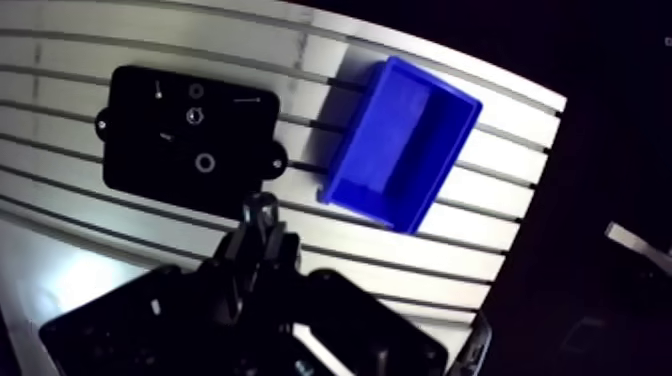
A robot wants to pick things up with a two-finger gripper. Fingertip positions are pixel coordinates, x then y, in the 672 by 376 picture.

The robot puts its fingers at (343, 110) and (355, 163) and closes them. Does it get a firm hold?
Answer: No

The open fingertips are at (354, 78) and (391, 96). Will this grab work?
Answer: Yes

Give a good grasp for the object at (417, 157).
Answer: [[341, 111], [375, 129]]

